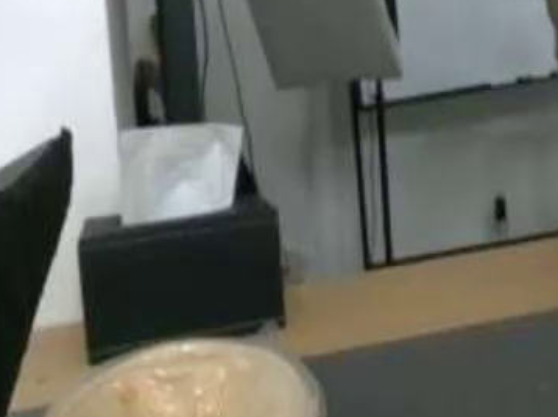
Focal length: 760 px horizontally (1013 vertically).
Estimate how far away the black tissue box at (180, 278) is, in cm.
75.2
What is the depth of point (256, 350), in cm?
49.6
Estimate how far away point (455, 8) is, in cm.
311.8
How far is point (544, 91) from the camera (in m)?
3.306
